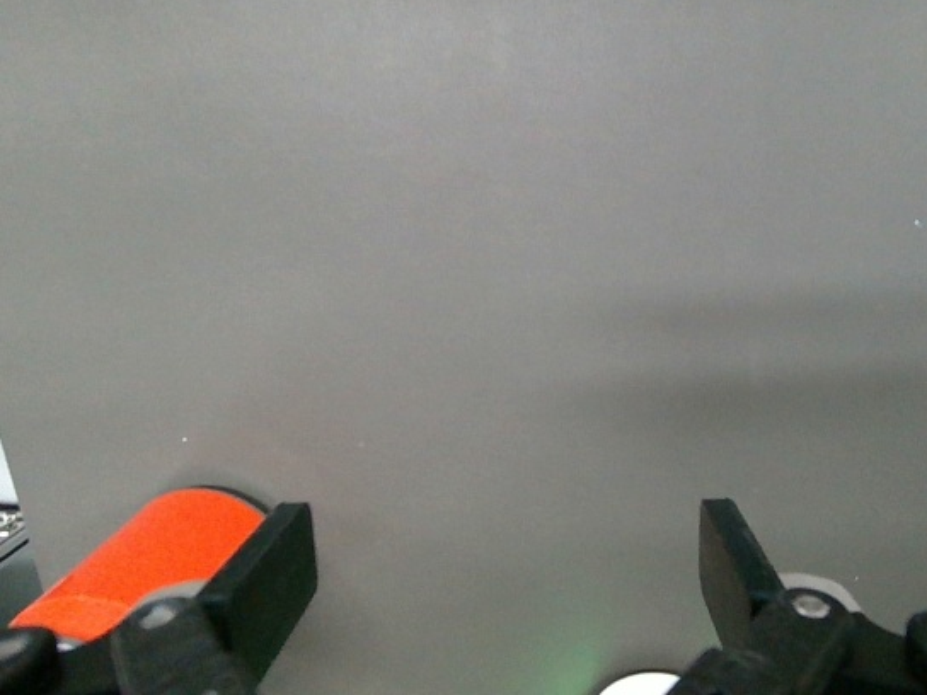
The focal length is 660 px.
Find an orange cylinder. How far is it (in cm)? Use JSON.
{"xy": [188, 532], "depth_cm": 59.7}
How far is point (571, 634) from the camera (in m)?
0.680
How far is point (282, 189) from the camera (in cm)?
59.6
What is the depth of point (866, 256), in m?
0.569
